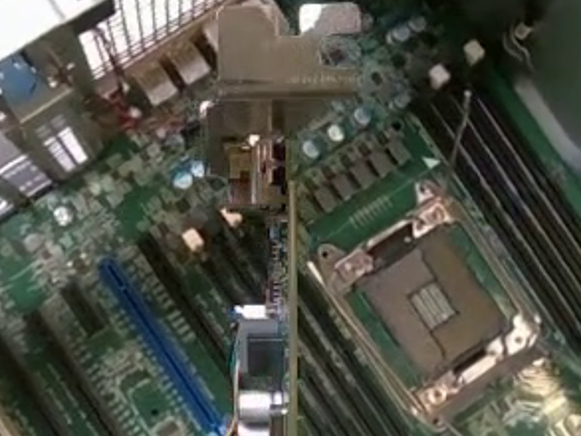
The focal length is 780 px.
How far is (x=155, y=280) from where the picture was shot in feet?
1.174

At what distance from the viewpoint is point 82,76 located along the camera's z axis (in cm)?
29.6

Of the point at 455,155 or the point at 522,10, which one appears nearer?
the point at 522,10

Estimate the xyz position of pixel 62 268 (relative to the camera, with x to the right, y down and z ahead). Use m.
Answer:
(-0.106, 0.023, 0.353)

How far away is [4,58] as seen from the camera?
0.211 metres

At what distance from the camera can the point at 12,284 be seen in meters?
0.350

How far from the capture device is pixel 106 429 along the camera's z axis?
1.111ft

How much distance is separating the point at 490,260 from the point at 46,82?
0.226 meters

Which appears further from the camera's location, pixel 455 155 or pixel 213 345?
pixel 455 155

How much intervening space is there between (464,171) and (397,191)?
1.31 inches

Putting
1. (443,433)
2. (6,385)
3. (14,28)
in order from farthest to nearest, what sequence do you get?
(443,433) → (6,385) → (14,28)

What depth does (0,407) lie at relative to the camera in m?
0.339

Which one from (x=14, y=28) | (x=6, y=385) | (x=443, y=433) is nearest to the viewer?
(x=14, y=28)

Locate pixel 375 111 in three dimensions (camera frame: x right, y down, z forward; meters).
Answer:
(0.039, -0.050, 0.382)

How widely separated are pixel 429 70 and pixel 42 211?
189 mm

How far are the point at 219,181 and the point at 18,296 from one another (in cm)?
10.8

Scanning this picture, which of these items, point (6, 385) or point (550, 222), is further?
point (550, 222)

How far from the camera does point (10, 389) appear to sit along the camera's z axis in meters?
0.342

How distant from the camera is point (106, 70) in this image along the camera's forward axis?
313 millimetres

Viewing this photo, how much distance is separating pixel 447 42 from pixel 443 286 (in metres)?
0.117

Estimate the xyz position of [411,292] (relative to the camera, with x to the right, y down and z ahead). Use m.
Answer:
(0.055, 0.035, 0.372)

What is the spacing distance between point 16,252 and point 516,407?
243 millimetres

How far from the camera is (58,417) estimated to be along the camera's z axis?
342 millimetres
